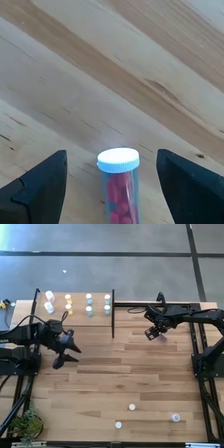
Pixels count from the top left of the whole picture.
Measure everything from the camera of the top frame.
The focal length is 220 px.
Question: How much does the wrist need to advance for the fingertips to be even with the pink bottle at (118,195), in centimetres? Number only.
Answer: 0.8

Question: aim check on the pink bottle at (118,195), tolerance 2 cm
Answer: no

